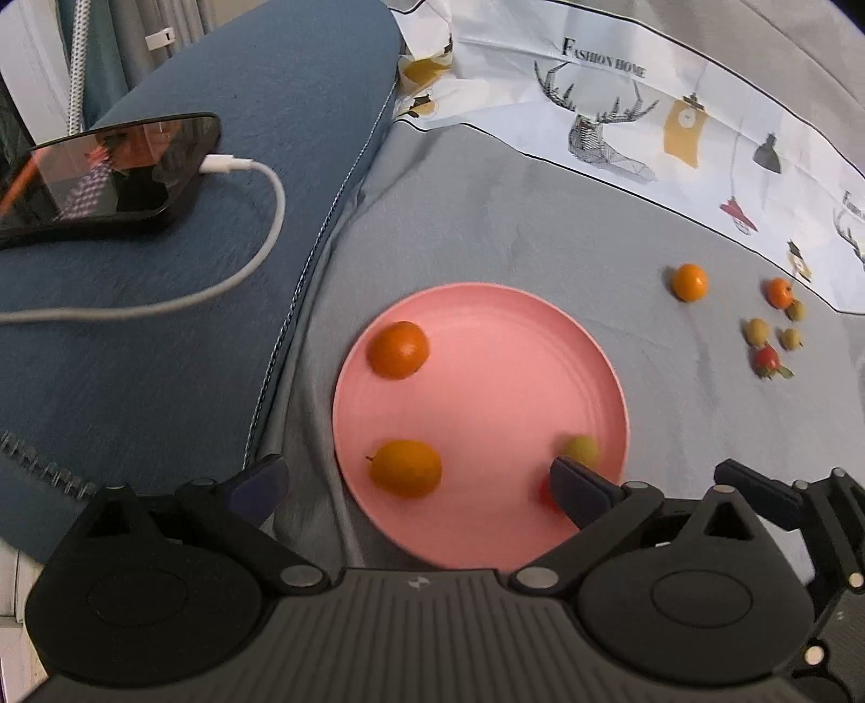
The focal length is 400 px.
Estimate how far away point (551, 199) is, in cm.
38.3
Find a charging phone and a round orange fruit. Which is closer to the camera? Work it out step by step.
Charging phone: pixel (121, 179), depth ≈ 13.2 cm
Round orange fruit: pixel (406, 467), depth ≈ 22.8 cm
Depths: 13.2 < 22.8
Answer: charging phone
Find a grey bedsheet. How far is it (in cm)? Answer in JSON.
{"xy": [448, 203], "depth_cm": 35.3}
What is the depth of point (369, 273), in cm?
29.6
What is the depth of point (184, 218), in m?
0.153
